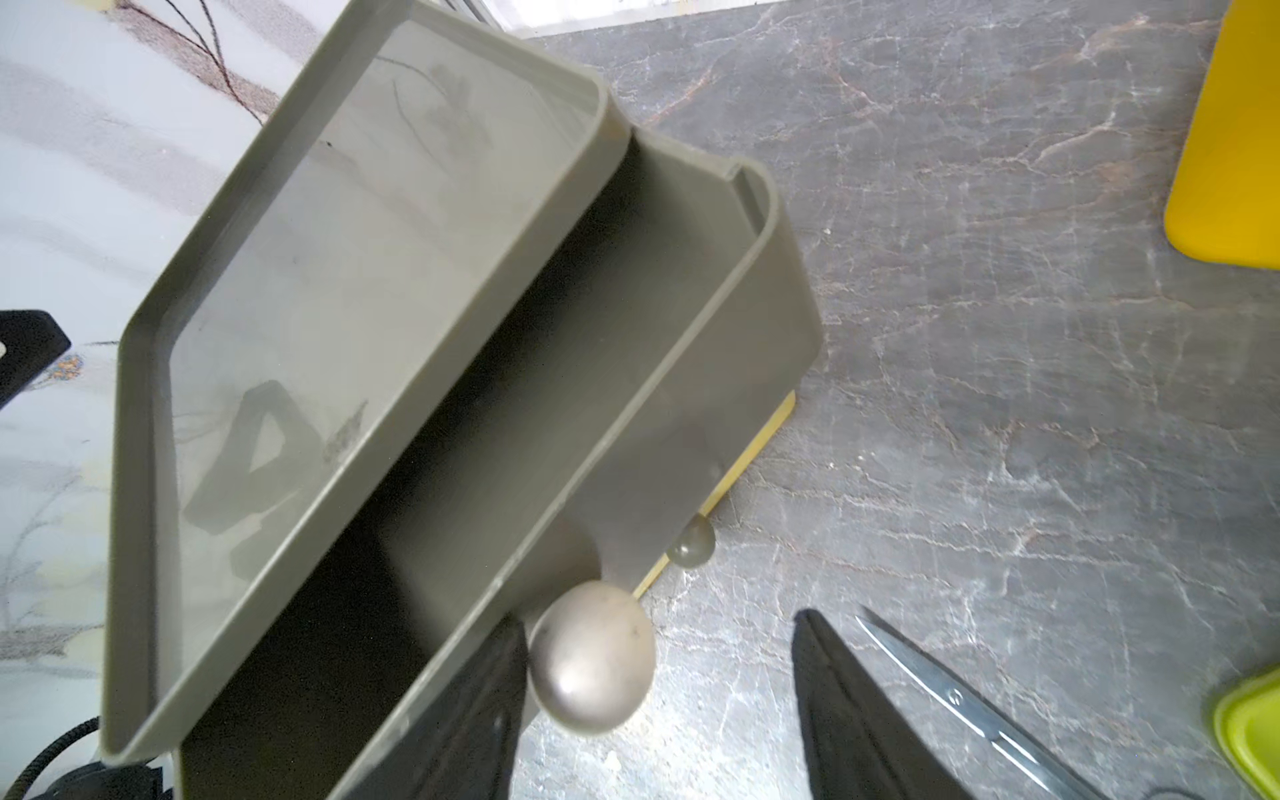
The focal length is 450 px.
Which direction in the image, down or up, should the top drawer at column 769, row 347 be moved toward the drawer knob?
down
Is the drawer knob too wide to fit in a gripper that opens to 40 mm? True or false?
false
